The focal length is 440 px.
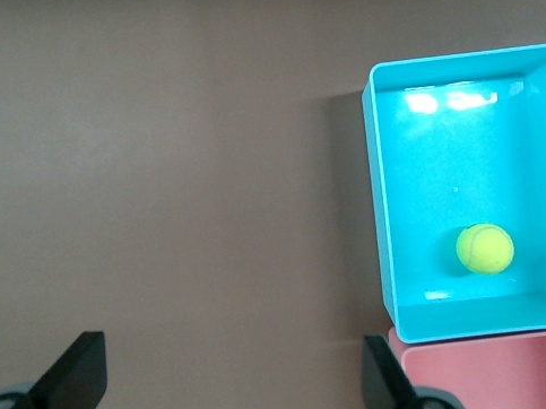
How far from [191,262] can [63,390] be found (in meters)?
0.485

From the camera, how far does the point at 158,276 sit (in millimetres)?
603

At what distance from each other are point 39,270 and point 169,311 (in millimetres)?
191

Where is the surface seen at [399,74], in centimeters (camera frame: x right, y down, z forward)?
(15.1, -15.6, 51.7)

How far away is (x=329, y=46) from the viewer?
582 millimetres

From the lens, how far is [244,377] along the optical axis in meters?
0.608

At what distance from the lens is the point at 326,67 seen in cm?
58.4

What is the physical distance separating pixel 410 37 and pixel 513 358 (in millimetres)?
453

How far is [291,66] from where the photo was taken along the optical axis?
23.01 inches

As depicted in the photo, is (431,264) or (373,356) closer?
(373,356)

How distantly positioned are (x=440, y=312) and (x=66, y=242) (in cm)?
50.9

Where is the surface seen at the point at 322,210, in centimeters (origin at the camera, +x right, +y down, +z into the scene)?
(6.7, 0.8, 59.4)

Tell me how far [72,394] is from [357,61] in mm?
547

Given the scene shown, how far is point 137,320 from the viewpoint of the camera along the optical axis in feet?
1.991

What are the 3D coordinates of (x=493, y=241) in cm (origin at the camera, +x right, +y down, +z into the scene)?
(26.8, 4.4, 53.6)

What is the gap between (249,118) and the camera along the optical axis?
0.589 m

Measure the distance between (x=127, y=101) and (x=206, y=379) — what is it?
0.398m

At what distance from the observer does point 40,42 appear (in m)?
0.589

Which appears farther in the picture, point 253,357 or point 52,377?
point 253,357

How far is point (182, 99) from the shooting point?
1.935ft

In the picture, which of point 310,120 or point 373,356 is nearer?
point 373,356
